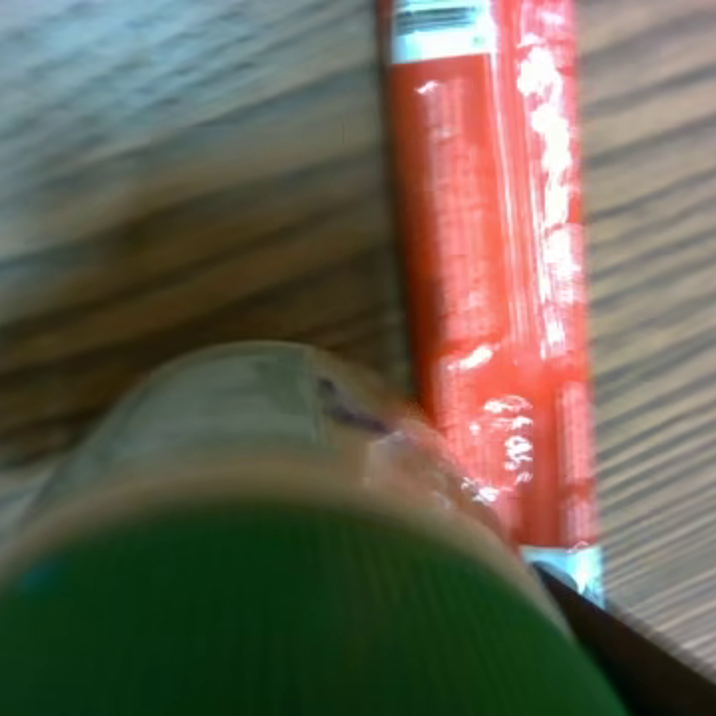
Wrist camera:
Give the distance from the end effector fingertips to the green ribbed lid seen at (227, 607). 4.4 cm
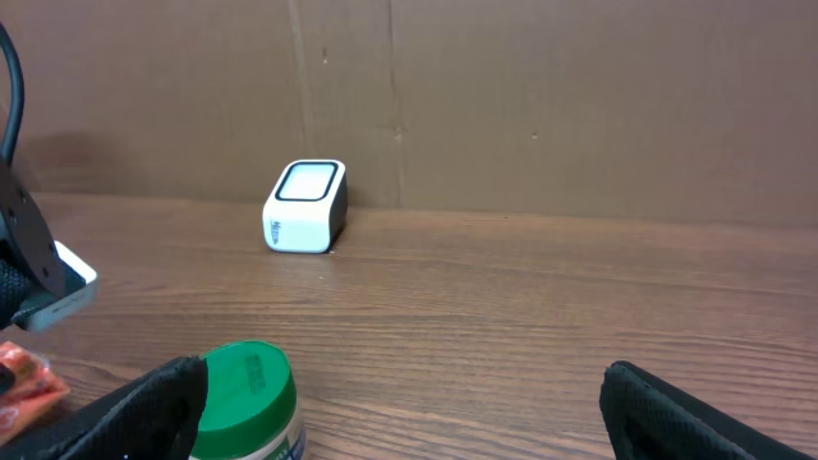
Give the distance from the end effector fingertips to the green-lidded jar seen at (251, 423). 15.6 cm
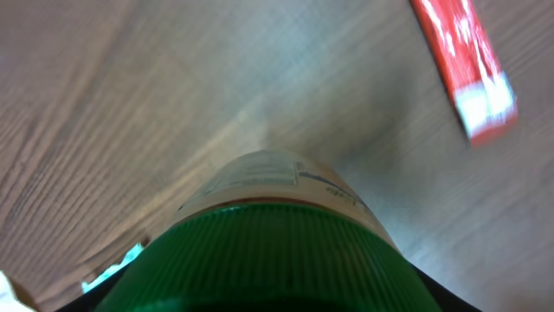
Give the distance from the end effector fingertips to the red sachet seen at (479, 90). 17.2 cm
